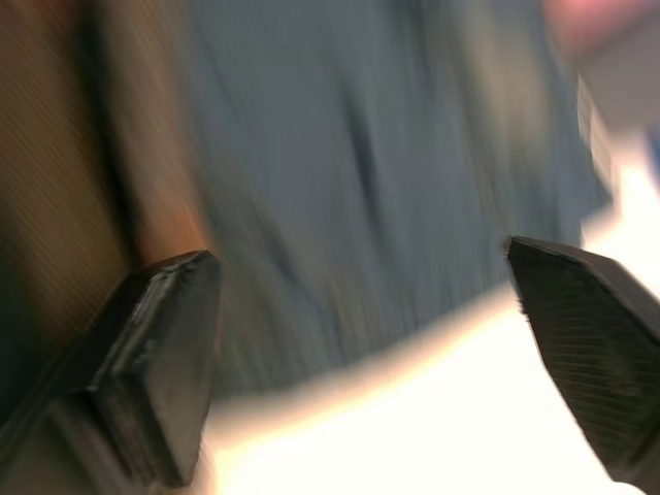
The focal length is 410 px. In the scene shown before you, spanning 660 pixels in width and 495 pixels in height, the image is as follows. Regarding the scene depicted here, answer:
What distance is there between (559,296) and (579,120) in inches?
15.45

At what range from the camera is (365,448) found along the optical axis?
17.4cm

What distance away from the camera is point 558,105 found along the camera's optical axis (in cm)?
37.5

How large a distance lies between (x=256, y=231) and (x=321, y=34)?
0.133 meters

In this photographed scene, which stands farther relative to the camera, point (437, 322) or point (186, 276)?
point (437, 322)

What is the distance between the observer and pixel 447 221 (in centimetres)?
24.1

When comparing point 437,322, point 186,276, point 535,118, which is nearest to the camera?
point 186,276

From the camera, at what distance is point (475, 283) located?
24.2 centimetres

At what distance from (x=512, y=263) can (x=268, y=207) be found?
0.102 m

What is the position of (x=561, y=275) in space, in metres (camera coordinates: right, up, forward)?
(0.045, -0.006, 0.078)

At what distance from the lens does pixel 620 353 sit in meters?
0.064

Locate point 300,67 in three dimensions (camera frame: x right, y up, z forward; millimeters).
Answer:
(-16, 92, 211)

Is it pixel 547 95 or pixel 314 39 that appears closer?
pixel 314 39

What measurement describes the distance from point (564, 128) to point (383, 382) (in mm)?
313

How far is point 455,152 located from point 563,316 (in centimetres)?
20.0

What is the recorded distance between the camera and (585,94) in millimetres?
410

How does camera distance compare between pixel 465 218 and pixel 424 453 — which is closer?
pixel 424 453

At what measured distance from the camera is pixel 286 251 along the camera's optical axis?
0.555 feet

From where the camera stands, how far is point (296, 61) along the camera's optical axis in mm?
210

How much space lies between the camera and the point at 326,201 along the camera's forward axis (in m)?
0.196

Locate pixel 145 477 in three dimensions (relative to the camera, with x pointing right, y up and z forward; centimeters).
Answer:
(-2.9, -3.7, 6.3)

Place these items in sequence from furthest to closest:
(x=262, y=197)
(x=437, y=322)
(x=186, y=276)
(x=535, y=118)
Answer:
(x=535, y=118)
(x=437, y=322)
(x=262, y=197)
(x=186, y=276)

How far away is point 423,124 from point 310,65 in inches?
3.16
